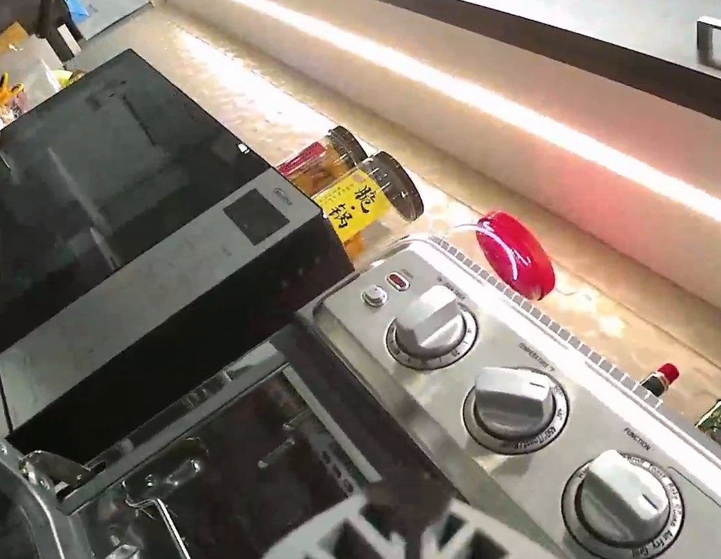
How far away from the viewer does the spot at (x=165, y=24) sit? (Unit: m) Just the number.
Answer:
2.072
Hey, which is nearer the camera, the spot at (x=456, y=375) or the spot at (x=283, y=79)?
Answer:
spot at (x=456, y=375)
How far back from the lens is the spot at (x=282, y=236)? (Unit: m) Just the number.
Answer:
0.456
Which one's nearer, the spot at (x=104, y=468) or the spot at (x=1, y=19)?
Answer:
spot at (x=104, y=468)
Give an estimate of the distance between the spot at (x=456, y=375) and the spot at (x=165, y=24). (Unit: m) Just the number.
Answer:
2.029
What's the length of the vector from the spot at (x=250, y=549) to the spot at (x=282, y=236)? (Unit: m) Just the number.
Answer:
0.204
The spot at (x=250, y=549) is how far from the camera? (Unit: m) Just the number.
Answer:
0.347
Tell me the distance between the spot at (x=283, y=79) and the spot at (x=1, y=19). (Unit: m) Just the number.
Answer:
0.647
